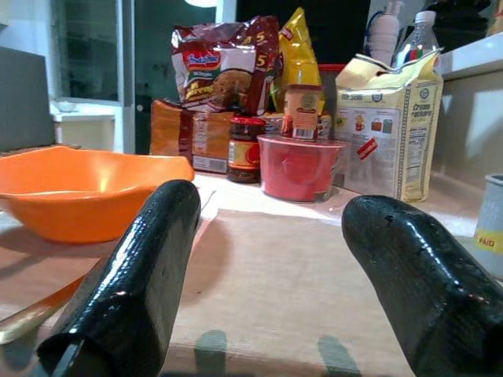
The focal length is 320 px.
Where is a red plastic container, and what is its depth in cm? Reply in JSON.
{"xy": [295, 166], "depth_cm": 44.1}
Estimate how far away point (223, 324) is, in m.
0.19
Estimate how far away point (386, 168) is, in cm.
48.7
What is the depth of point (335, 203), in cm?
45.9
